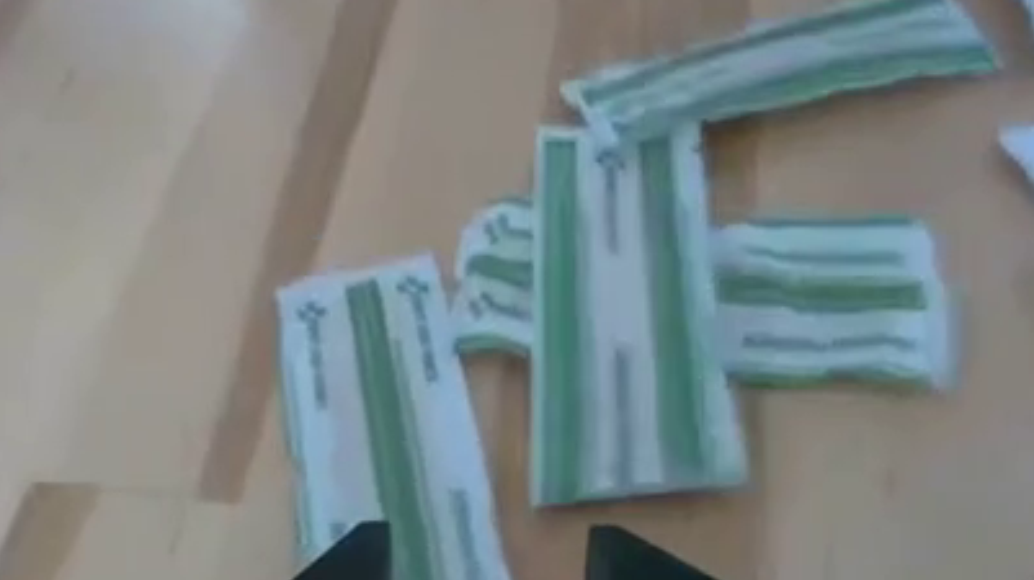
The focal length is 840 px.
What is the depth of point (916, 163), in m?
0.166
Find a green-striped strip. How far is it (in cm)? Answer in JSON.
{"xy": [390, 424], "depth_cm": 15.5}
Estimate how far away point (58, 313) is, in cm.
18.5
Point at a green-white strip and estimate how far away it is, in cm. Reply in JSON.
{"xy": [901, 34], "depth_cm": 18.2}
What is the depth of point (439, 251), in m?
0.175
